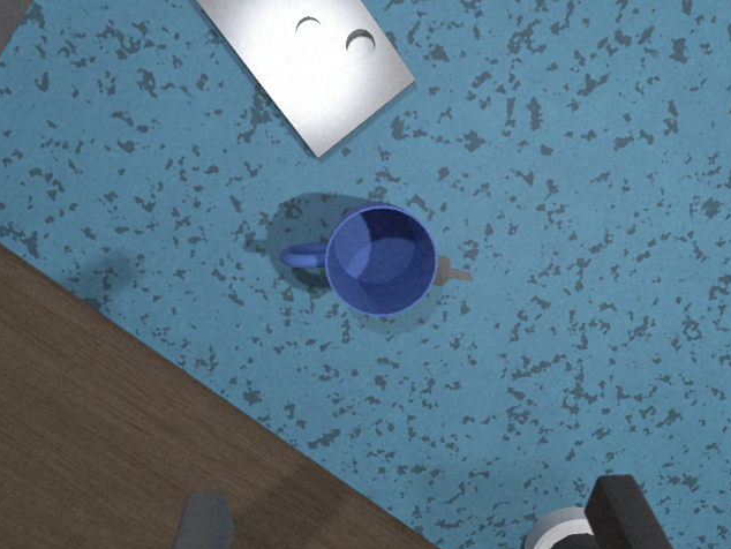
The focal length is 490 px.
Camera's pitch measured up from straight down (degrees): 13
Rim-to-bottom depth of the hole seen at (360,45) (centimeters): 1.4
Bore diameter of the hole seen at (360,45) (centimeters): 2.2
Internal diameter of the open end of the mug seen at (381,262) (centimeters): 7.3
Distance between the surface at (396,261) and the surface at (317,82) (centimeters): 15.4
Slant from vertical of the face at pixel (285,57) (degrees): 90
